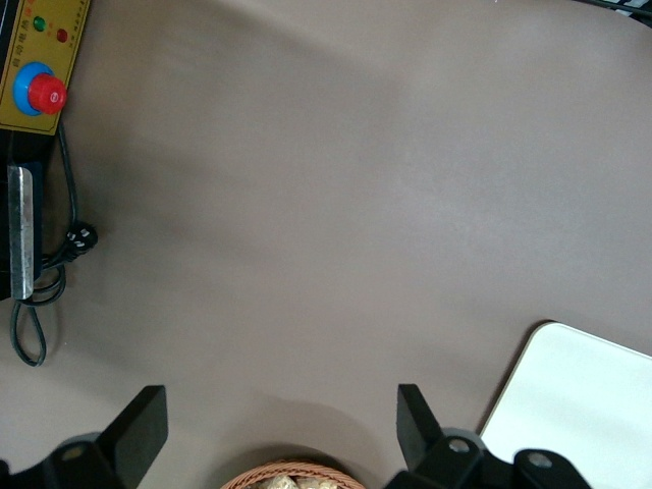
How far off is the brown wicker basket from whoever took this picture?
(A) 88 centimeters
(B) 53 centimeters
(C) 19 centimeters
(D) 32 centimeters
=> (B)
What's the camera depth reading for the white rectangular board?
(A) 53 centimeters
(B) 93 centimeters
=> (A)
